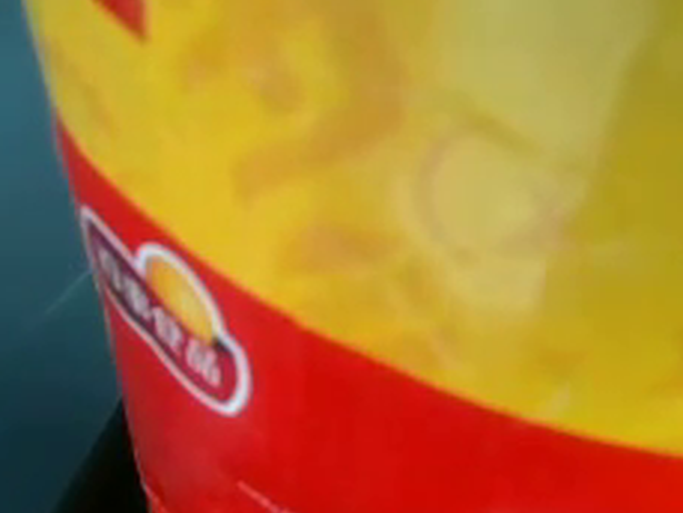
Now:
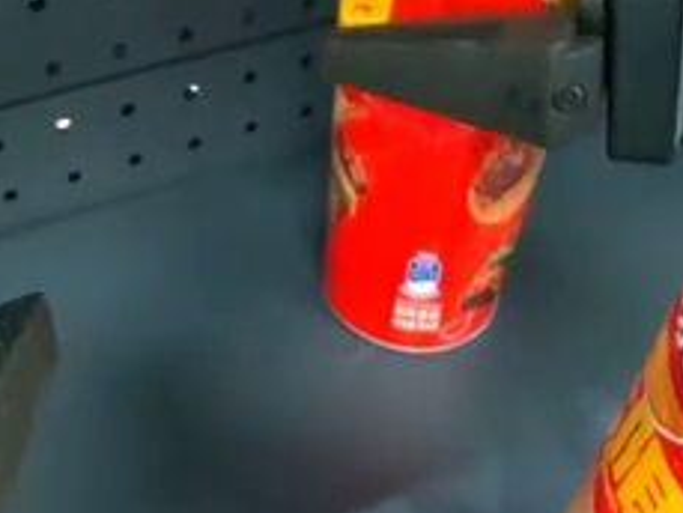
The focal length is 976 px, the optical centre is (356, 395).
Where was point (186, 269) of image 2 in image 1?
out of view
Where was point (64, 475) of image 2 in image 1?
out of view
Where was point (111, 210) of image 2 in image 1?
out of view
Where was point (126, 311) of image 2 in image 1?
out of view
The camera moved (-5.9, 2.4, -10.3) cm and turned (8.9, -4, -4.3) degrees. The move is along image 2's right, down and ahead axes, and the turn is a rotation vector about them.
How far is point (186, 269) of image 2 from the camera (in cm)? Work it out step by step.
Match in image 1: out of view, so can't triangulate
Estimated depth: about 36.9 cm
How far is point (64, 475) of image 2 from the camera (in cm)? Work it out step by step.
Match in image 1: out of view, so can't triangulate
Estimated depth: about 31.5 cm
